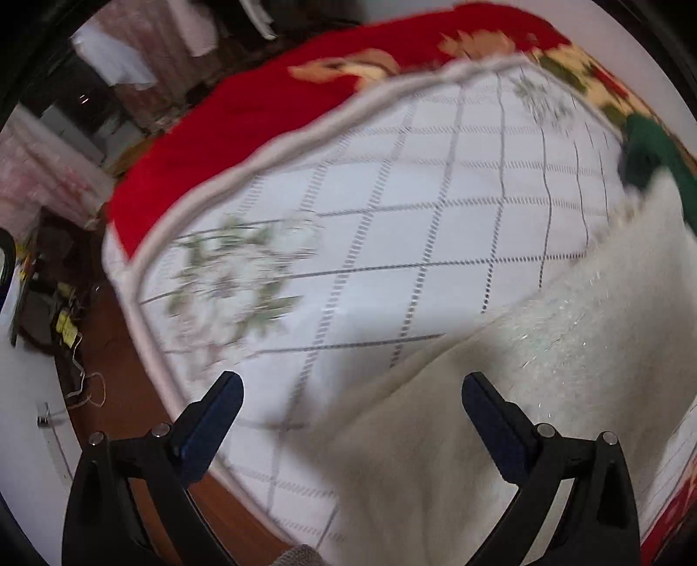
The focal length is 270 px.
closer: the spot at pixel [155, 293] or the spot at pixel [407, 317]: the spot at pixel [407, 317]
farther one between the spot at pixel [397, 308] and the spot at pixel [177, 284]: the spot at pixel [177, 284]
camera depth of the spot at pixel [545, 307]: 157 mm
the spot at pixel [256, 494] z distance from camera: 149 mm
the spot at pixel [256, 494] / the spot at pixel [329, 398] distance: 100 mm
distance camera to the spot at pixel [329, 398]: 165 mm
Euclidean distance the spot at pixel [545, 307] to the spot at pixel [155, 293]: 362 mm
